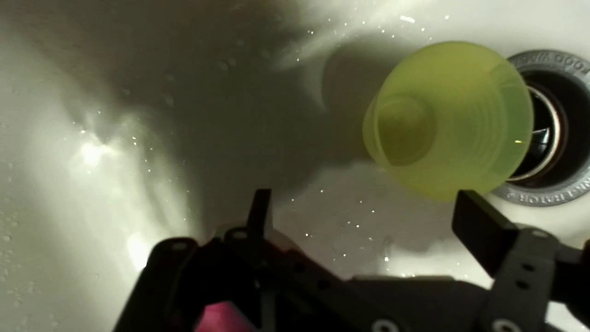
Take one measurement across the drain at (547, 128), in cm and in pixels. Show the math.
Physical size: about 11.1 cm
Edges: (539, 206), (557, 50)
Size in the image = sqrt((557 - 539)^2 + (206 - 50)^2) = 157 px
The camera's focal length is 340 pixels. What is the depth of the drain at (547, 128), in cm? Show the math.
Depth = focal length * physical size / size in the image = 340 * 11.1 / 157 = 24.0 cm
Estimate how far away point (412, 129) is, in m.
0.238
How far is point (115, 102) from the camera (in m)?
0.244
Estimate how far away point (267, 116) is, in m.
0.244
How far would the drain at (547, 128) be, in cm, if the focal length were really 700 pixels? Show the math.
Depth = focal length * physical size / size in the image = 700 * 11.1 / 157 = 49.5 cm
